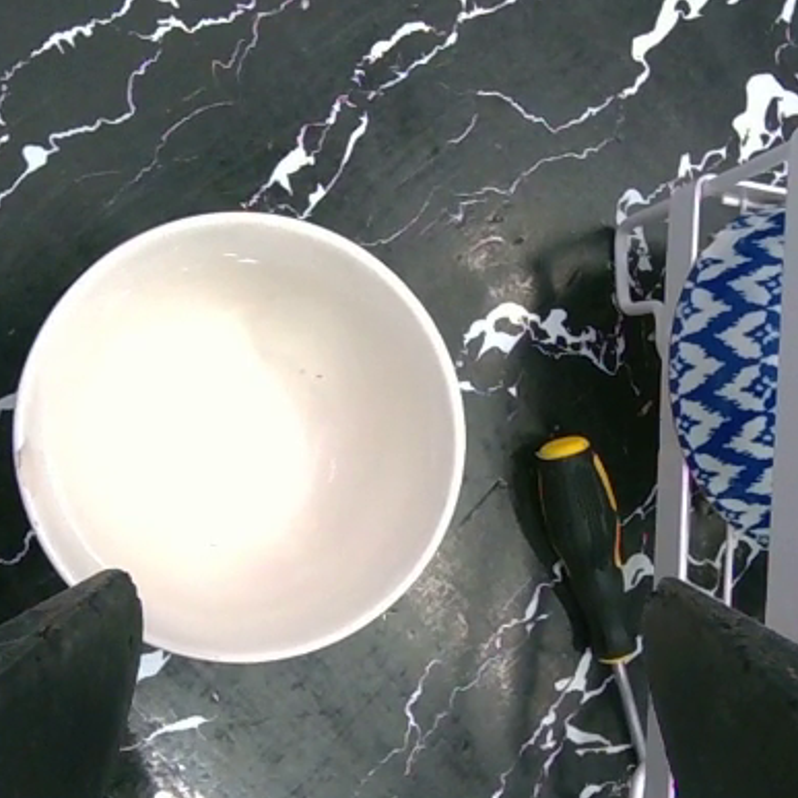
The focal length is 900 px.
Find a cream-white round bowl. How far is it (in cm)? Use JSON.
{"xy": [242, 434], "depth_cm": 28.2}
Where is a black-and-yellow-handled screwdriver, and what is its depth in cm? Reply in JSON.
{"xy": [584, 530], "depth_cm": 31.1}
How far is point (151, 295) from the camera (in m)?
0.245
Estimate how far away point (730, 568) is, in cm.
36.0
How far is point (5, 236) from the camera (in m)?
0.267
